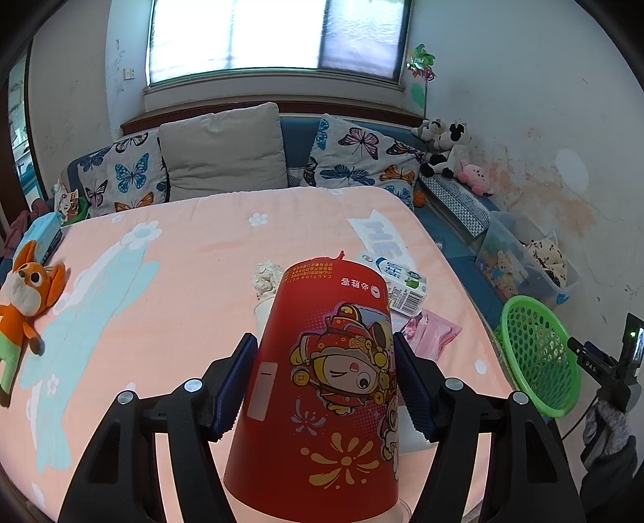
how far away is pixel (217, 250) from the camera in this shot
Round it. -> Roughly 0.40 metres.
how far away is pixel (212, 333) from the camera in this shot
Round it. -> Roughly 0.29 metres.
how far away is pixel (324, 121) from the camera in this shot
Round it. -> Roughly 1.06 metres.
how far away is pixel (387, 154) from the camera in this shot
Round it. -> Roughly 1.13 metres.
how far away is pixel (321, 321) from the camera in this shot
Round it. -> Roughly 0.09 metres.
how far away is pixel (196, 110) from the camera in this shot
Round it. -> Roughly 1.07 metres.
